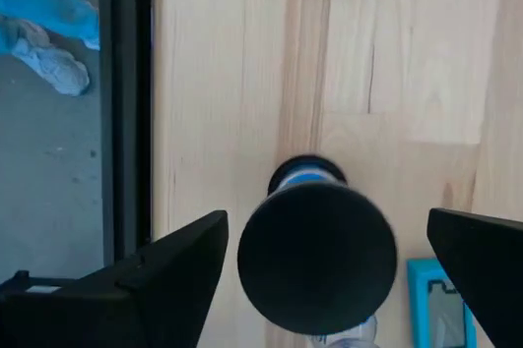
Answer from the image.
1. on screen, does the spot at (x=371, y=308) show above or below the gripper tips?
below
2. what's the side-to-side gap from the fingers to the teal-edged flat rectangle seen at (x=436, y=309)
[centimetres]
right: 6.7 cm
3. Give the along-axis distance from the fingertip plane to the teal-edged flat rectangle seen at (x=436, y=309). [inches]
2.0 in
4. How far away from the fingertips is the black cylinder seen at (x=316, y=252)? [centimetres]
2.2 cm
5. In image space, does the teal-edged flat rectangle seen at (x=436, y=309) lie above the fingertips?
no
